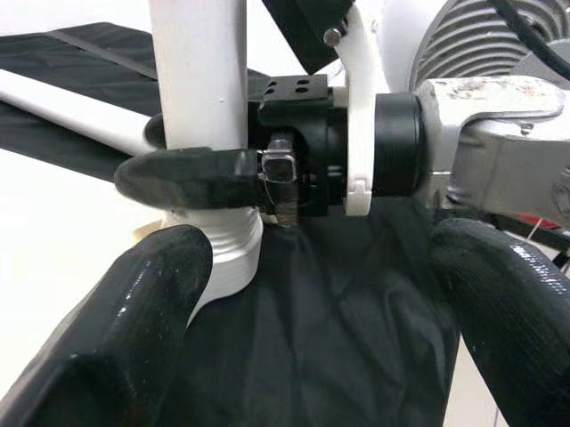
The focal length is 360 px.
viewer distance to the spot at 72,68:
40 centimetres.
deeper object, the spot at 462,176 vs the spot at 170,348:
The spot at 462,176.
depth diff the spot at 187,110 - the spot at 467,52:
-21 centimetres.
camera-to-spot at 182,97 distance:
14 centimetres.
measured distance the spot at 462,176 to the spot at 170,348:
12 centimetres.
